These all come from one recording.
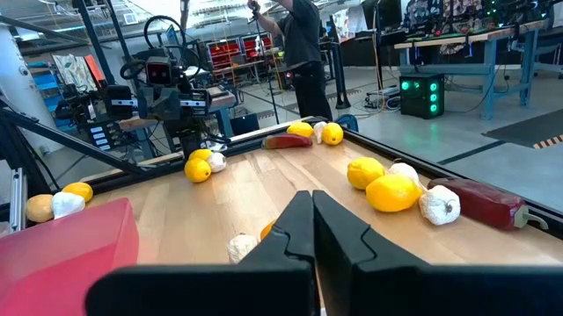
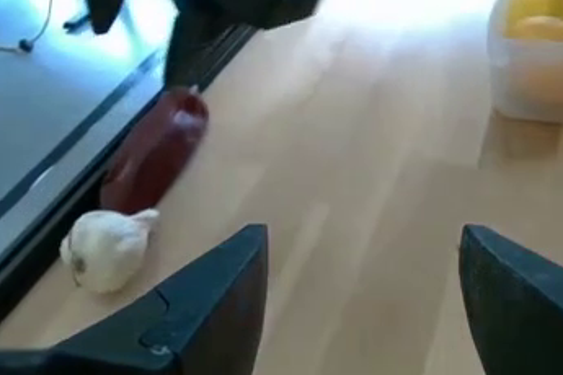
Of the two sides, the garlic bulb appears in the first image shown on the right.
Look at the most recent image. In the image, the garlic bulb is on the left.
